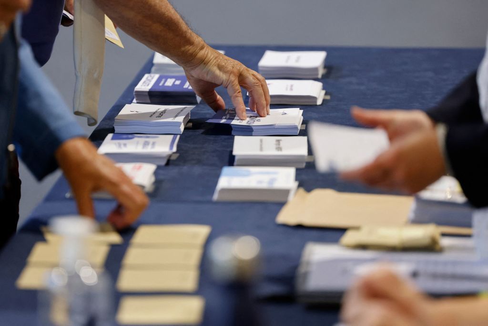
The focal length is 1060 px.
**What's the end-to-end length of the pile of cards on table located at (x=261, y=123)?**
0.20 meters, roughly.

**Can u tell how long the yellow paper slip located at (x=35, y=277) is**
0.14 meters end to end.

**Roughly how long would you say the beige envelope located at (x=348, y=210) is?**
I'd say 0.33 meters.

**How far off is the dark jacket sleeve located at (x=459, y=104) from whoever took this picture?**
Somewhere near 1.85 meters.

